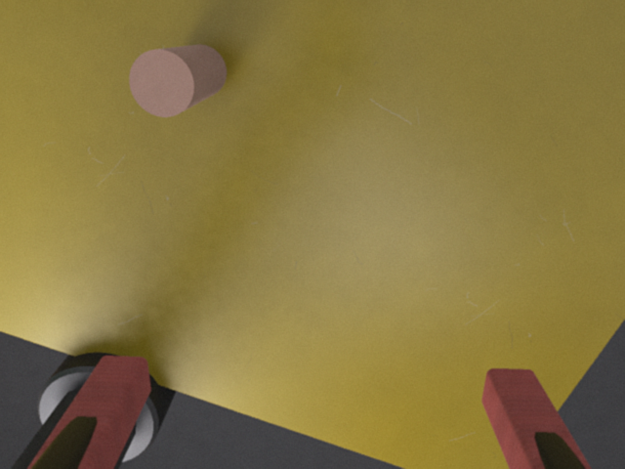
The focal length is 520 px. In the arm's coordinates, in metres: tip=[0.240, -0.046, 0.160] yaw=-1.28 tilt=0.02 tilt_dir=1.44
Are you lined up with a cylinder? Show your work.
Cylinder: at (176, 78)
Spot straight below the gripper: (328, 144)
Gap right in the picture ≈ -0.070 m
Gap up in the picture ≈ 0.043 m
Picture right, in the arm's axes = (cos(yaw), sin(yaw)) = (cos(-1.28), sin(-1.28)) = (0.287, -0.958)
Picture up, in the arm's axes = (-sin(yaw), cos(yaw)) = (0.958, 0.287)
Move = gap right · picture right + gap up · picture up = -0.070 · (0.287, -0.958) + 0.043 · (0.958, 0.287) = (0.021, 0.079) m
Goal = tip + move = (0.240, -0.046) + (0.021, 0.079) = (0.261, 0.033) m
Length of the move = √(0.021² + 0.079²) = 0.082 m
Lined up (within 0.02 m)? 0.082 ≥ 0.02, so no
